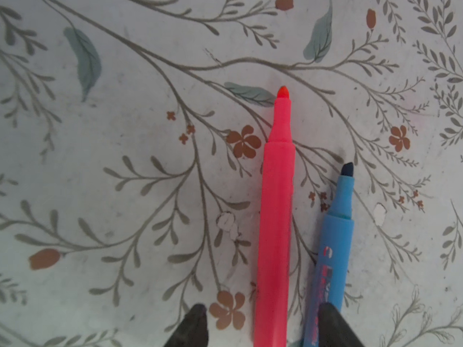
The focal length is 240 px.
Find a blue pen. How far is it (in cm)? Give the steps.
Position in the image: (327, 289)
Edge pixels: (313, 278), (345, 283)
Apparent span = √((345 − 313)² + (283 − 278)²) = 32 px
Actual span ≈ 1.5 cm
Distance from the camera = focal length × actual span ÷ apparent span = 240 × 1.5 ÷ 32 = 11.2 cm
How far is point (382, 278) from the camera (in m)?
0.138
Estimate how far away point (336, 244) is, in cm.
11.7
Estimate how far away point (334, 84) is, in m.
0.129
